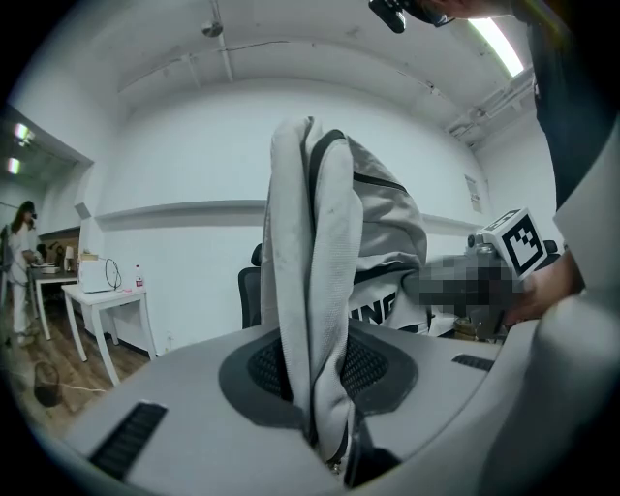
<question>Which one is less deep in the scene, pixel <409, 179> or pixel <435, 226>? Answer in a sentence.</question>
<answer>Between pixel <435, 226> and pixel <409, 179>, the nearer to the camera turns out to be pixel <409, 179>.</answer>
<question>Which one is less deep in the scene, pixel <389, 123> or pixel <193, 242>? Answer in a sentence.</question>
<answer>Between pixel <193, 242> and pixel <389, 123>, the nearer to the camera turns out to be pixel <193, 242>.</answer>
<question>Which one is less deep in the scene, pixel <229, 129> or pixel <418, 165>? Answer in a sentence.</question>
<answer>Between pixel <418, 165> and pixel <229, 129>, the nearer to the camera turns out to be pixel <229, 129>.</answer>
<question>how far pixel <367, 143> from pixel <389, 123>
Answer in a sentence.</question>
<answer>Measured point to point, pixel <367, 143> and pixel <389, 123> are 51.3 cm apart.</answer>
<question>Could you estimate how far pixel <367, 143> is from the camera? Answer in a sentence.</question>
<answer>As far as I can tell, pixel <367, 143> is 108.7 cm from the camera.</answer>
